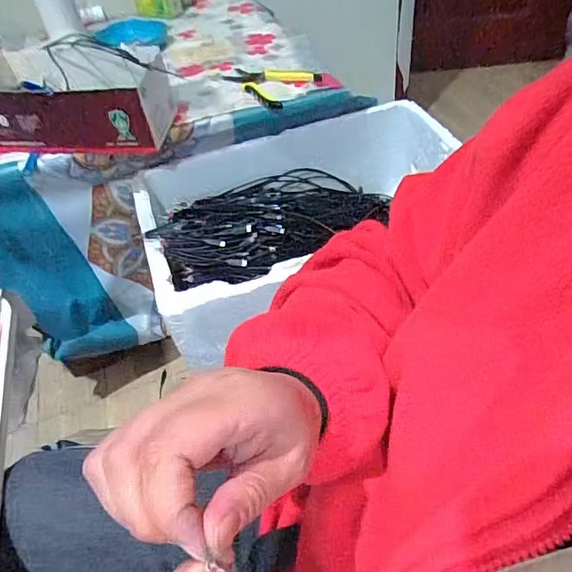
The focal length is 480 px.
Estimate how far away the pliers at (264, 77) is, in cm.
82.2
